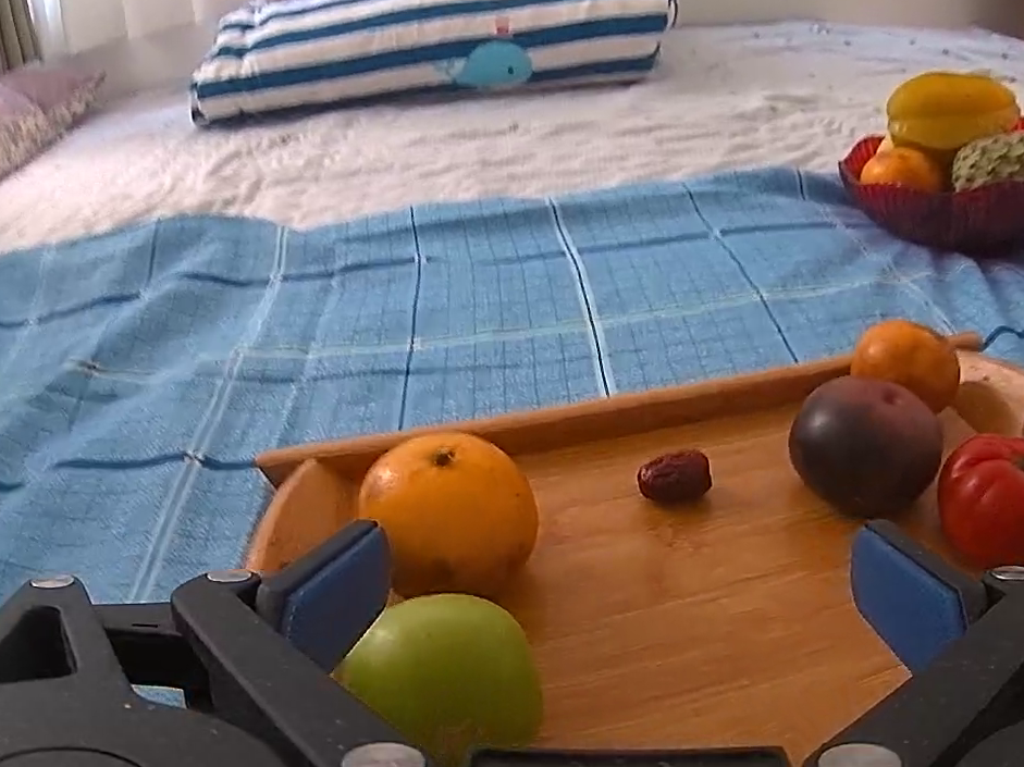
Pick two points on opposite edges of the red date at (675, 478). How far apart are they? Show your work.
Actual size ≈ 3.2 cm
Edge pixels: (636, 484), (712, 473)
Apparent size = √((712 - 636)² + (484 - 473)²) = 77 px
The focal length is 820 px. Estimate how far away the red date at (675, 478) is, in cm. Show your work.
Depth = focal length × actual size / apparent size = 820 × 3.2 / 77 = 34.1 cm
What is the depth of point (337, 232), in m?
0.62
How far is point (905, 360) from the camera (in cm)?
36.7
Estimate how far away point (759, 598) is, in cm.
29.3
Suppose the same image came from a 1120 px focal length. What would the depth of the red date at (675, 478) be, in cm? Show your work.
Depth = focal length × actual size / apparent size = 1120 × 3.2 / 77 = 46.5 cm
